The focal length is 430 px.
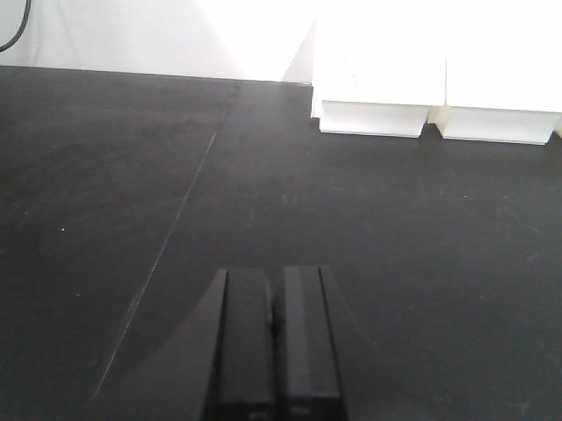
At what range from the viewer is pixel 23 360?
267mm

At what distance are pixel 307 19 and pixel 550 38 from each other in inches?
13.54

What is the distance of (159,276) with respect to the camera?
0.332 m

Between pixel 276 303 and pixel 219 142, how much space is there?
44.6cm

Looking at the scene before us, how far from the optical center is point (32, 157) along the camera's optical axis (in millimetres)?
484

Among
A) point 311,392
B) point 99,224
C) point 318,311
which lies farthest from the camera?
point 99,224

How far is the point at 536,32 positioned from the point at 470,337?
0.561 m

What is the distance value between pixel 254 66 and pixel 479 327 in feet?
1.865

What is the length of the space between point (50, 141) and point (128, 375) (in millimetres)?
358

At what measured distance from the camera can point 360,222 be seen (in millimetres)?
399

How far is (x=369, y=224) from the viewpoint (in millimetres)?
397

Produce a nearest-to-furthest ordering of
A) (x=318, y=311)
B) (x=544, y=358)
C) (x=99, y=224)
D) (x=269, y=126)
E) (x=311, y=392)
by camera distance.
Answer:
(x=311, y=392), (x=318, y=311), (x=544, y=358), (x=99, y=224), (x=269, y=126)

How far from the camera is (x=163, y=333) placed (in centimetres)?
28.7

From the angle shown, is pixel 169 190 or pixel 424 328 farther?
pixel 169 190

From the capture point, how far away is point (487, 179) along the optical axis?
1.555ft

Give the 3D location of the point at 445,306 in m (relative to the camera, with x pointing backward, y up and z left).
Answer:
(-0.315, -0.084, -0.126)

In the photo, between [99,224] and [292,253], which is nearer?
[292,253]

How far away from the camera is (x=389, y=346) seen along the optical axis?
284 millimetres

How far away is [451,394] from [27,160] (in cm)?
46.3

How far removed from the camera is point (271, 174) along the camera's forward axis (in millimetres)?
467

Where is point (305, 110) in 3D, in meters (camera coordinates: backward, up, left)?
(-0.629, 0.116, -0.049)

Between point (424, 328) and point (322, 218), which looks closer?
point (424, 328)

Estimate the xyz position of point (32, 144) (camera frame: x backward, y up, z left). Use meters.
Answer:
(-0.512, 0.054, 0.282)
